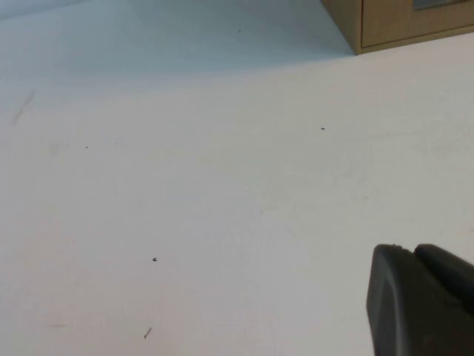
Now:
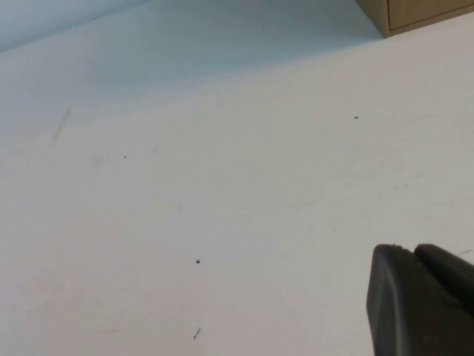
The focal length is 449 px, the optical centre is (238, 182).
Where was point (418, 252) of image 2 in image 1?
on the gripper
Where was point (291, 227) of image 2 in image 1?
[253, 231]
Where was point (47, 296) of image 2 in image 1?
out of view
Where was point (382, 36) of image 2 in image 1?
[353, 53]
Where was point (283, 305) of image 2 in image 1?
[239, 309]
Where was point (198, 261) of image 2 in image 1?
[154, 258]
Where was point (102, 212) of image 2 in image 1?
[58, 203]
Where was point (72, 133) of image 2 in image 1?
[33, 119]
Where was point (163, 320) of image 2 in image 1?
[114, 318]
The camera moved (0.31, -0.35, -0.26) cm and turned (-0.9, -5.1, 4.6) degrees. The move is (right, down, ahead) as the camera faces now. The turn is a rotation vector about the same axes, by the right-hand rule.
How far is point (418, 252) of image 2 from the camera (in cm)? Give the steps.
Same point in image 1: it moves with the camera, so can't triangulate
Depth by eye ≈ 11.3 cm
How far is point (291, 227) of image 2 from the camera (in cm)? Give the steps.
Same point in image 1: (253, 231)
Lens distortion: small
Without the rotation = (253, 231) rotated by (0.9, 5.1, -4.6) degrees = (297, 221)
Disparity in x = 297 - 291 = 6 px, too small to triangulate
Depth by eye ≈ 26.1 cm
